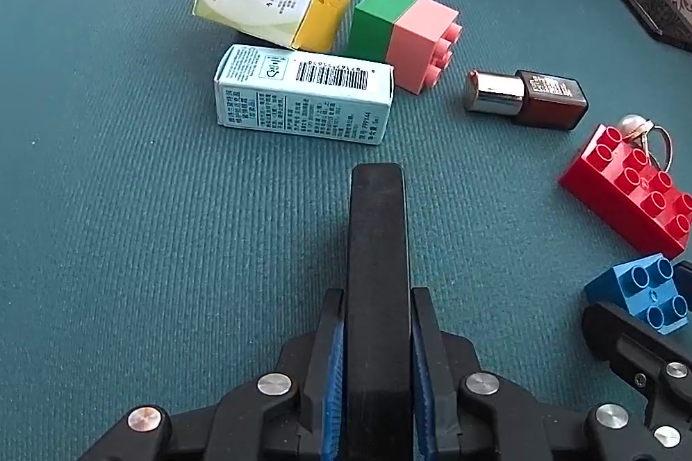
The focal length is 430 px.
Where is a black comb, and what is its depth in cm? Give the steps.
Pixel: (377, 285)
Opposite edges: (344, 345), (410, 345)
Apparent size = 410 - 344 = 66 px
Physical size ≈ 1.6 cm
Depth = focal length × physical size / apparent size = 430 × 1.6 / 66 = 10.4 cm
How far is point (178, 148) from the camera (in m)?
0.153
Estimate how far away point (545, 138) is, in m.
0.190
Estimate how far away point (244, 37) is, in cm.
19.3
